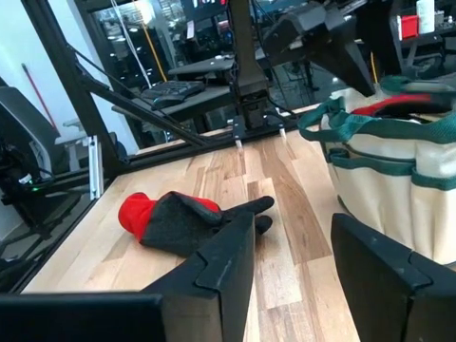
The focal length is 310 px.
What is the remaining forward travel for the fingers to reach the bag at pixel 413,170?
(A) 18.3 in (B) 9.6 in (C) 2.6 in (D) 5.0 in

D

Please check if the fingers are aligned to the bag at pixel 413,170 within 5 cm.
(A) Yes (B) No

B

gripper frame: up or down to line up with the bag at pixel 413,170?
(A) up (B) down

B

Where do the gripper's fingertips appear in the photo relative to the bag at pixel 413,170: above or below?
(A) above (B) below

B

